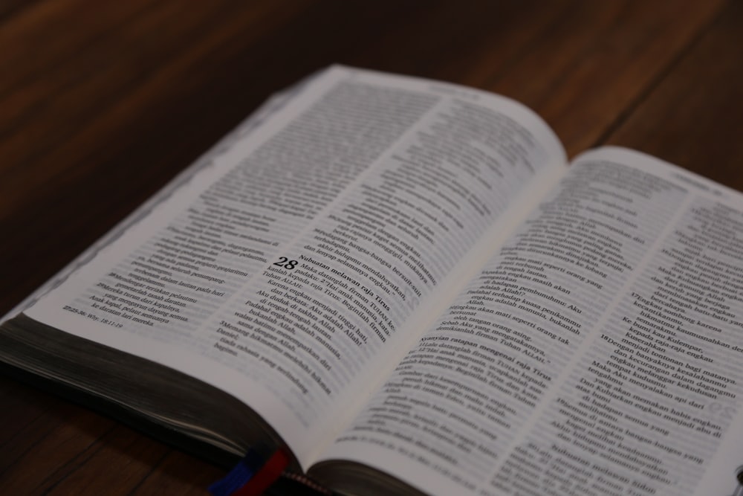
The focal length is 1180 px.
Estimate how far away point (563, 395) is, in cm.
37.7
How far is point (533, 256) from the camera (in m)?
0.416
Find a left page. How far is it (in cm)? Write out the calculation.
Location: (312, 242)
Edge pixels: (122, 350), (539, 120)
Apparent size = sqrt((539 - 122)^2 + (350 - 120)^2) = 476 px
Actual size ≈ 17.0 cm
Depth = focal length * actual size / apparent size = 1180 * 17.0 / 476 = 42.1 cm
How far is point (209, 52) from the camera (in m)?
0.557
